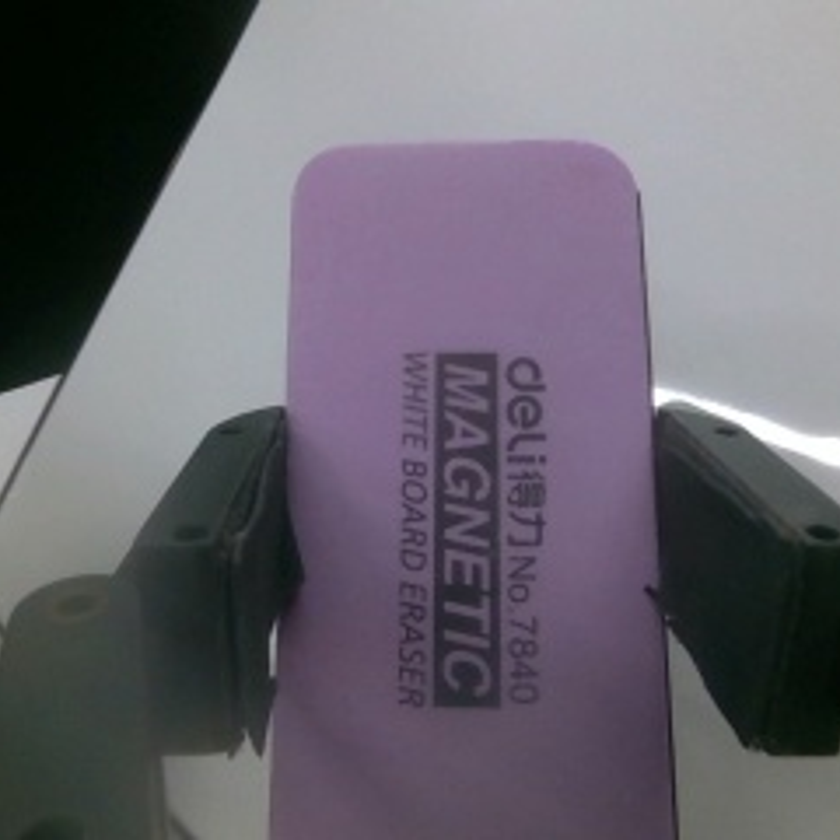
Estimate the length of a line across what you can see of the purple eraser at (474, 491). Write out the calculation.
Actual size ≈ 4.3 cm
Edge pixels: (292, 491), (649, 491)
Size in the image = 649 - 292 = 357 px
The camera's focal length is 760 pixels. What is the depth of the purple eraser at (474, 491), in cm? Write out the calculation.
Distance = focal length · actual size / size in the image = 760 · 4.3 / 357 = 9.2 cm
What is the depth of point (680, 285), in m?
0.177
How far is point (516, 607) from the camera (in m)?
0.090
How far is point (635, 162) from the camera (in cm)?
19.3
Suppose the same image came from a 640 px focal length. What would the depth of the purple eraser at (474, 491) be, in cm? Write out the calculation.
Distance = focal length · actual size / size in the image = 640 · 4.3 / 357 = 7.7 cm
